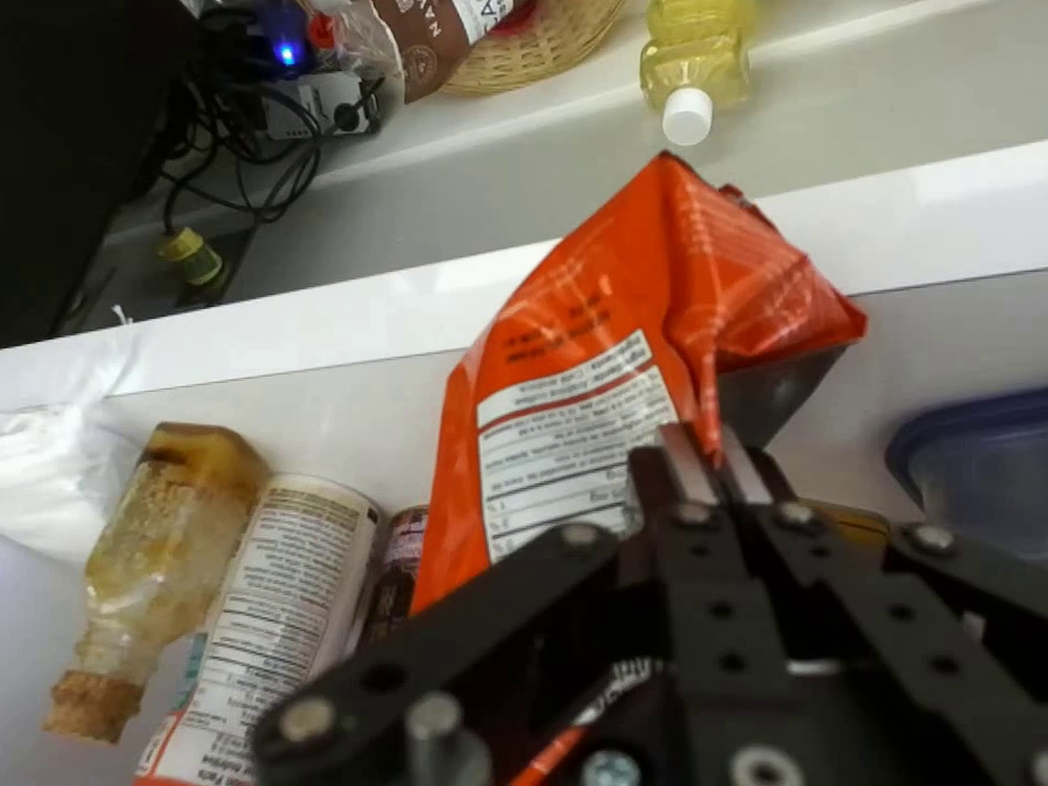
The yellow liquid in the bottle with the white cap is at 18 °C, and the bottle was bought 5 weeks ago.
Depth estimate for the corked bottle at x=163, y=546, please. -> 309 millimeters
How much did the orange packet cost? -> Can't tell from the photo.
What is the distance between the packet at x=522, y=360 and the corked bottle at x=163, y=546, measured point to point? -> 200 millimeters
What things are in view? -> There is an orange packet, a corked glass bottle, a white labelled container, a bottle of yellow liquid, a wicker basket, a brown bag, black cables, a white plastic bag, a blue-rimmed container and a black gripper.
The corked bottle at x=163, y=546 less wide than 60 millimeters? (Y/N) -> Y
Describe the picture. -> A black gripper holds a shiny orange packet above a white surface with bottles and containers, with a basket, a bottle of yellow liquid and cables beyond.
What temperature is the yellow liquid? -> The yellow liquid is at 18 °C.
